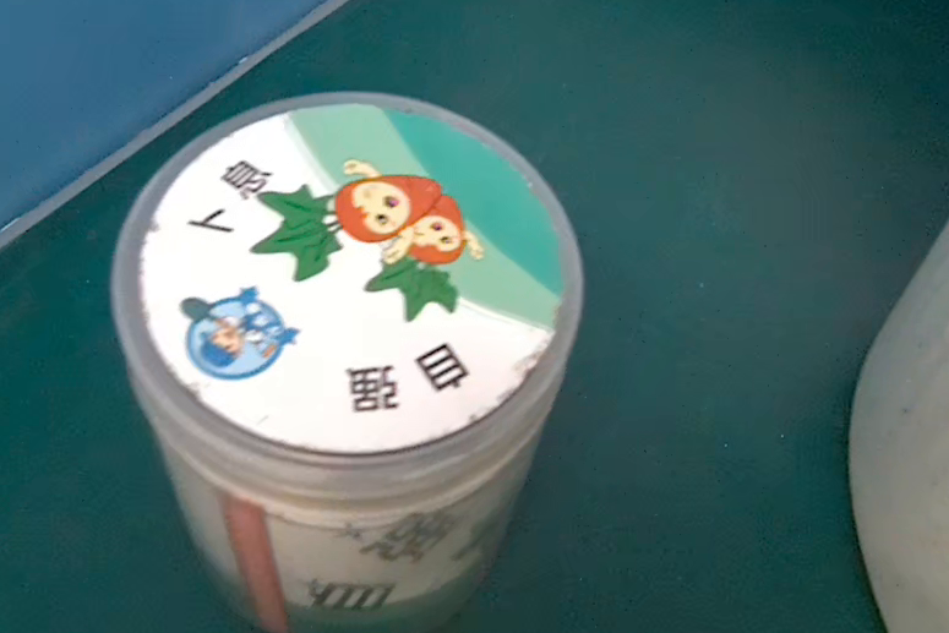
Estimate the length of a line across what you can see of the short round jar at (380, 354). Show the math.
Real size: about 7.5 cm
Edges: (157, 441), (581, 277)
Apparent size = sqrt((581 - 157)^2 + (441 - 277)^2) = 455 px
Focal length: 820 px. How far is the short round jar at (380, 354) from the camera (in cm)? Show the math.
Depth = focal length * real size / apparent size = 820 * 7.5 / 455 = 13.5 cm
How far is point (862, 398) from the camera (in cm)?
22.6
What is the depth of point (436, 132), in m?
0.17
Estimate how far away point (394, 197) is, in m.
0.15
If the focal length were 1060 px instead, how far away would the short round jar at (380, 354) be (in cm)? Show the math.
Depth = focal length * real size / apparent size = 1060 * 7.5 / 455 = 17.5 cm
